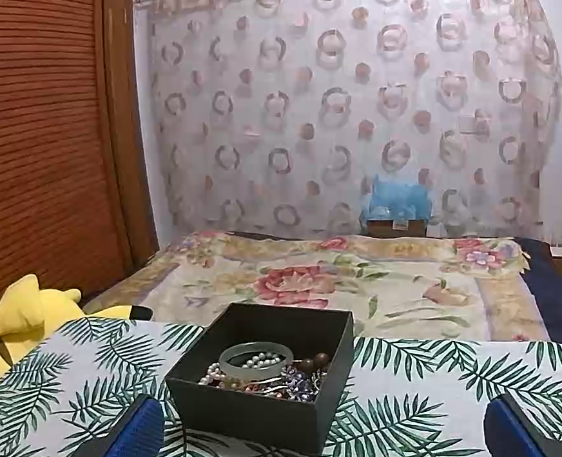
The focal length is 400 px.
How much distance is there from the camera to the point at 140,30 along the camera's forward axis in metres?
2.212

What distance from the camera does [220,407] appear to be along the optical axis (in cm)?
28.1

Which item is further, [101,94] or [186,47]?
[186,47]

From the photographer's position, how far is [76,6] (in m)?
1.116

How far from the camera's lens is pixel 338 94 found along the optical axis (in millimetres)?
2043

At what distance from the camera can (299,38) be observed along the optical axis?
2002 mm

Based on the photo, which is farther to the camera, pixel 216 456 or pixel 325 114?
pixel 325 114

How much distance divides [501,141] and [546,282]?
1055 mm

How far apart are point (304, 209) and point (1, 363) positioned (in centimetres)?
182.3

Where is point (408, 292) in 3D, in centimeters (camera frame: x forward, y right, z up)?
(110.0, 37.0, -18.1)

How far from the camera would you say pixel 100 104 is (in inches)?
51.87

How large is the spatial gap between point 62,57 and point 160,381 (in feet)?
3.969

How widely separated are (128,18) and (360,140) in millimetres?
1647

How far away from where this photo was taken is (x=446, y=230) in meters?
2.043

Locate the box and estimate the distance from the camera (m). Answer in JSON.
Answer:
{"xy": [262, 377], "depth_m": 0.329}

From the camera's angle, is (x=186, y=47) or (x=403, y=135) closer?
(x=403, y=135)

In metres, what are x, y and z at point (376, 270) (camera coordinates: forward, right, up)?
(1.268, 0.310, -0.134)

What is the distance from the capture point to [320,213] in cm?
224.2
